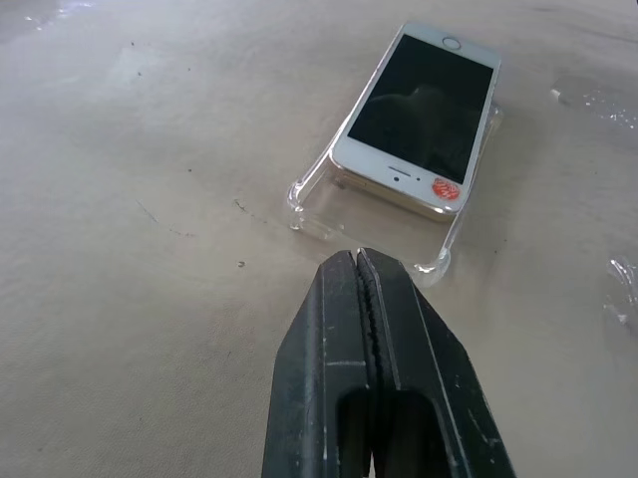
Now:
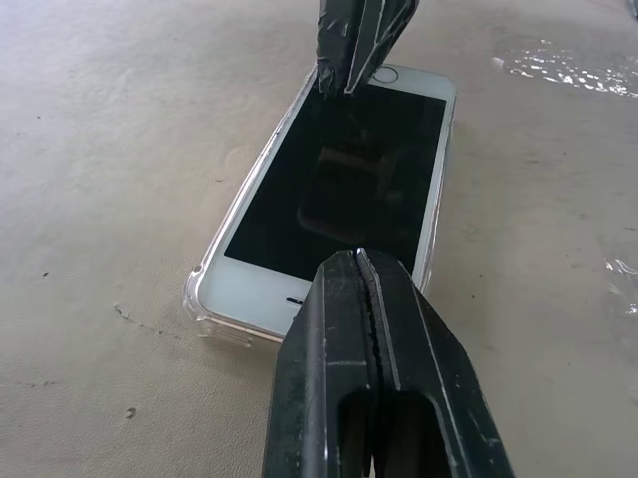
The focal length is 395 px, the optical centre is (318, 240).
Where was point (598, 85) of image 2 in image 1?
out of view
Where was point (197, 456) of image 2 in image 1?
[283, 299]
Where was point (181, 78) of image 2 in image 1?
[296, 61]
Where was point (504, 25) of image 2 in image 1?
[564, 67]
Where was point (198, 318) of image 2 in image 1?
[292, 217]
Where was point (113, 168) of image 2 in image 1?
[241, 113]
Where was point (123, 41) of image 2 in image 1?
[254, 27]
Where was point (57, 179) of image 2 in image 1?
[201, 112]
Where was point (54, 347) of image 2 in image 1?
[193, 214]
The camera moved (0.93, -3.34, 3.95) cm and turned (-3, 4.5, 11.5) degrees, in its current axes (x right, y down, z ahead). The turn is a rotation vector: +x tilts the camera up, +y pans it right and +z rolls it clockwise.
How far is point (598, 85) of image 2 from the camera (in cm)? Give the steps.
In image 1: out of view, so can't triangulate
Depth by eye ≈ 19.1 cm
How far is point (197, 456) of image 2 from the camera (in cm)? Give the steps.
In image 1: (283, 299)
Lens distortion: small
With the camera's turn undone = (283, 299) rotated by (3, -4.5, -11.5) degrees = (262, 287)
Parallax in y = 287 − 456 = -169 px
Pixels from centre = 287 − 240 = 47 px
Depth = (focal length × move down − pixels from centre × move ahead) ÷ parallax = (395 × (-3.34) − 47 × 3.95) ÷ (-169) = (-1319.3 − 185.65) ÷ (-169) = -1504.95 ÷ (-169) = 8.9 cm
